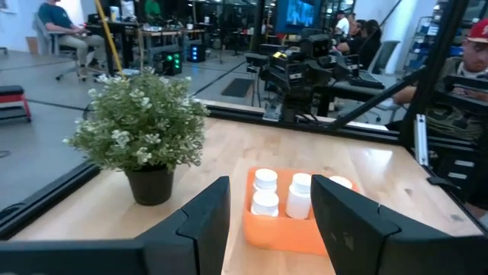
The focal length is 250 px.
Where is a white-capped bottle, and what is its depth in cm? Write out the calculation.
Position in the image: (264, 175)
Opposite edges: (255, 181), (277, 181)
Size in pixels = 277 - 255 = 22 px
Actual size: about 3.7 cm
Distance from the camera = focal length * actual size / size in pixels = 250 * 3.7 / 22 = 42.0 cm
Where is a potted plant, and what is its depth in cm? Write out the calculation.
Position in the image: (139, 137)
Opposite edges: (110, 168), (185, 78)
Size in pixels = sqrt((185 - 110)^2 + (168 - 78)^2) = 117 px
Actual size: about 16.6 cm
Distance from the camera = focal length * actual size / size in pixels = 250 * 16.6 / 117 = 35.5 cm
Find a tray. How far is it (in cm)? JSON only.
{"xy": [282, 233], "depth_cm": 33.6}
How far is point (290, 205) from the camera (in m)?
0.41
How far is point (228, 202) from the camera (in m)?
0.10
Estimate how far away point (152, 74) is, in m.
0.38
